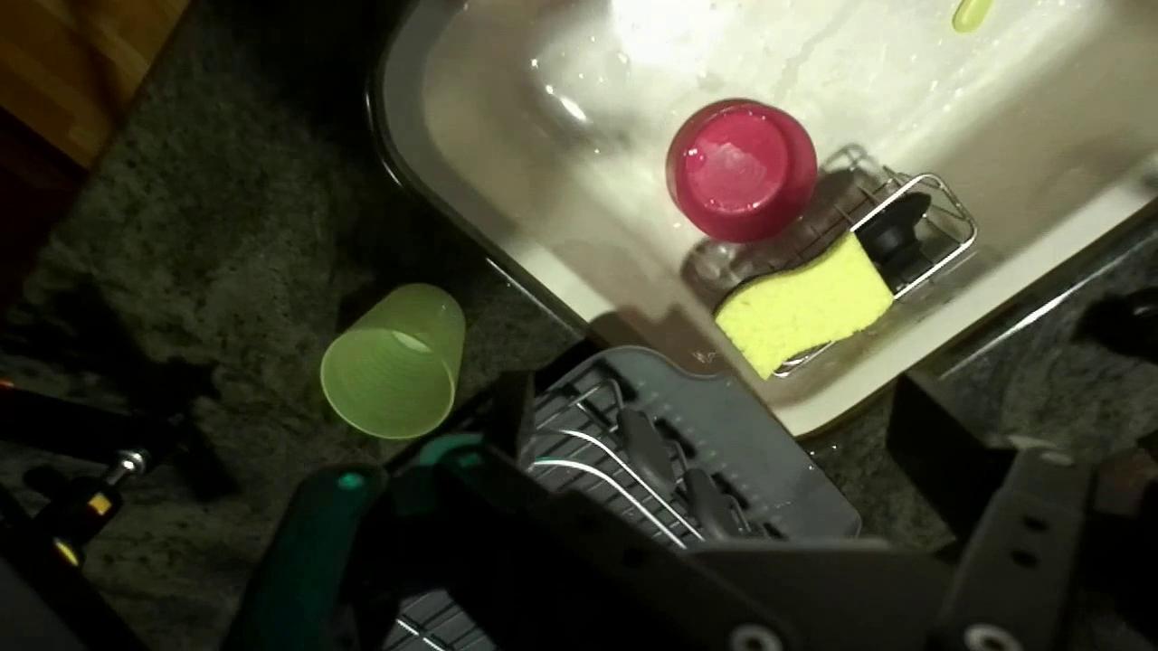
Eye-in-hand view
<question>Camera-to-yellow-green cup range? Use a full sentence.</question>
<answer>Relative to the camera, the yellow-green cup sits at a depth of 38.0 centimeters.</answer>
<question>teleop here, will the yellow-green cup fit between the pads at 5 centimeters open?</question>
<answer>Nope</answer>
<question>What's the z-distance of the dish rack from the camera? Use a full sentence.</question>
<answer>From where the picture was taken, the dish rack is about 46.1 centimeters away.</answer>
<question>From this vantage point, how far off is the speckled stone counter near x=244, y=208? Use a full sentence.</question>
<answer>The speckled stone counter lies at roughly 41.8 centimeters from the camera.</answer>
